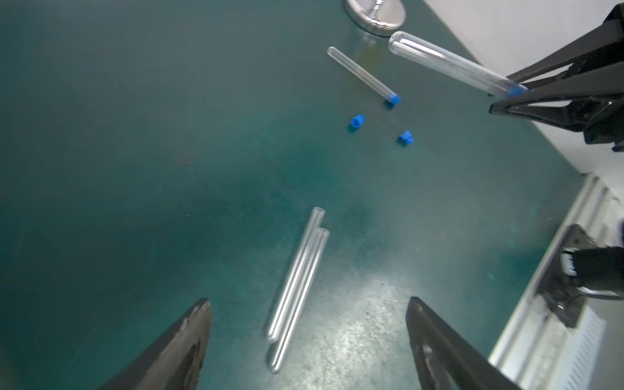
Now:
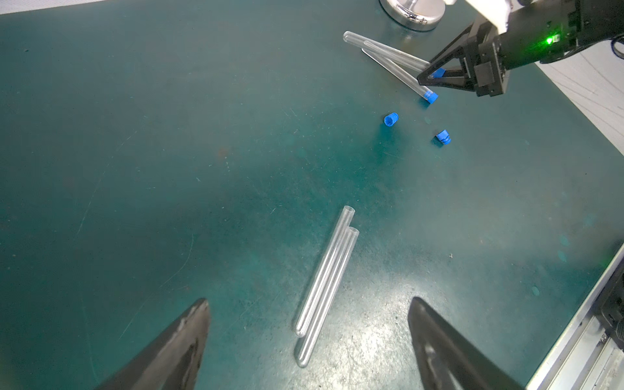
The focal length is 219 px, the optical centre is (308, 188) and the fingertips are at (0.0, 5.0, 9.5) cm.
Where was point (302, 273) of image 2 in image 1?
[273, 277]
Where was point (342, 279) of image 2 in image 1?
[313, 280]
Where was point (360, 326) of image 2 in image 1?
[333, 325]
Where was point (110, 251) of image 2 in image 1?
[57, 269]
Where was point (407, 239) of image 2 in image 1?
[375, 236]
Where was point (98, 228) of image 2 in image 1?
[41, 245]
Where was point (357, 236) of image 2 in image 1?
[327, 236]
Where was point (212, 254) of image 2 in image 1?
[175, 265]
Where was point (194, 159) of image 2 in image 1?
[152, 165]
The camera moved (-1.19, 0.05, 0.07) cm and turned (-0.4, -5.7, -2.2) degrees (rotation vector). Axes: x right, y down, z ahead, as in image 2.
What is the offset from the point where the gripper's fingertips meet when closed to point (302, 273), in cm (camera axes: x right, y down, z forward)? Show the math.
Match in image 1: (273, 277)
Lens distortion: small
With the camera's turn undone = (273, 277) rotated by (0.4, 5.7, 2.2) degrees = (292, 273)
Parallax in x = 292 - 302 = -10 px
Pixels from centre = 292 - 308 = -16 px
Depth = (focal length * move right - pixels from centre * move ahead) / parallax = (219 * (-1.19) - (-16) * 0.07) / (-10) = (-260.61 - (-1.12)) / (-10) = -259.49 / (-10) = 25.9 cm
Right of the camera ~ -0.7 cm
Down from the camera ~ 9.5 cm
From the fingertips = (right, down, depth) - fingertips = (-0.7, 9.5, 25.9) - (0.0, 5.0, 9.5) = (-0.7, 4.5, 16.4) cm
Would closing now pinch that exact spot? no
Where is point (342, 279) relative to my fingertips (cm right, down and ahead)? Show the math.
Match in image 1: (313, 280)
Lens distortion: small, but non-square pixels can throw off triangulation
Depth by eye ~ 26.7 cm
Right of the camera ~ 4.1 cm
Down from the camera ~ 10.4 cm
From the fingertips = (right, down, depth) - fingertips = (4.1, 10.4, 26.7) - (0.0, 5.0, 9.5) = (4.1, 5.4, 17.2) cm
Would closing now pinch that exact spot? no
